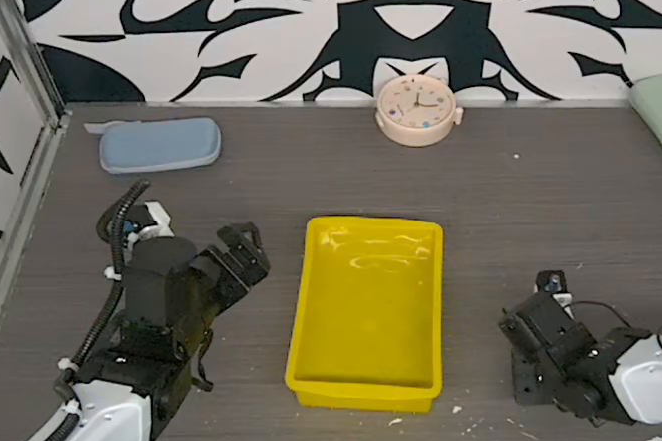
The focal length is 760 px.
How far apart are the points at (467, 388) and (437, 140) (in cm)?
41.3
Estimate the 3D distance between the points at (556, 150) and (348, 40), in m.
0.367
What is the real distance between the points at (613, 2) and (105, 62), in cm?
80.0
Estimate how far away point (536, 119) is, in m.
1.235
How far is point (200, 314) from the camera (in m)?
0.737
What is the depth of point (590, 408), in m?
0.667
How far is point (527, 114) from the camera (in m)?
1.244
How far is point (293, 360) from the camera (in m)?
0.875
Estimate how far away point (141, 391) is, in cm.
60.4
